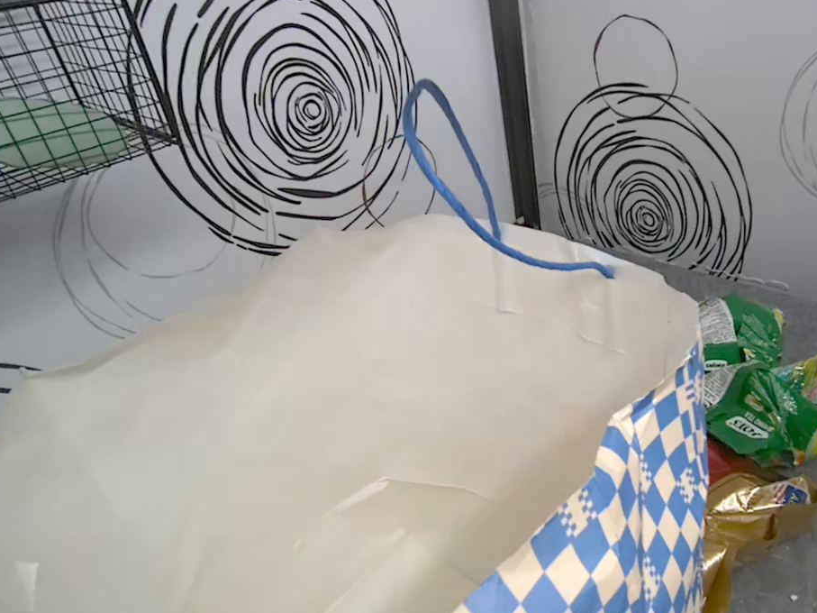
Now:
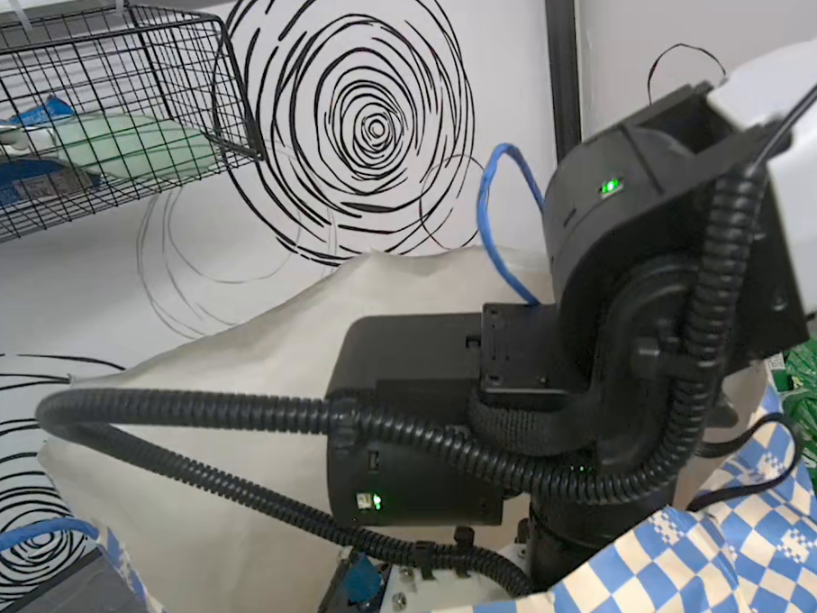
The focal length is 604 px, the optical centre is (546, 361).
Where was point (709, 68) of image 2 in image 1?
[653, 38]
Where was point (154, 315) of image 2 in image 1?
[78, 315]
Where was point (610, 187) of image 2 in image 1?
moved
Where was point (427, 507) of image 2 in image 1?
moved
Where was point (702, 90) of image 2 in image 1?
moved
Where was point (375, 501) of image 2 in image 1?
moved
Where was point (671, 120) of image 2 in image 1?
moved
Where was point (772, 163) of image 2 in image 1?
moved
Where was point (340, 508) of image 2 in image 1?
moved
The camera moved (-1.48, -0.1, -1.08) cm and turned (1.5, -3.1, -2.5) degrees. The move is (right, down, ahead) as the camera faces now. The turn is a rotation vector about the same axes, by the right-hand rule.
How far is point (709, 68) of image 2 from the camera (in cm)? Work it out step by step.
In image 1: (653, 38)
Lens distortion: small, but non-square pixels can throw off triangulation
Depth by eye ≈ 74.5 cm
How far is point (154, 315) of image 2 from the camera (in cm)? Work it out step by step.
In image 1: (78, 315)
Lens distortion: small
Corrected for the turn = (78, 315) rotated by (-1.5, 3.1, 2.5) degrees = (131, 314)
Parallax in x = 131 - 154 = -23 px
Pixels from centre = 131 - 546 = -415 px
Depth = (focal length * move right - pixels from centre * move ahead) / parallax = (604 * (-1.48) - (-415) * (-1.08)) / (-23) = (-893.92 - 448.2) / (-23) = -1342.12 / (-23) = 58.4 cm
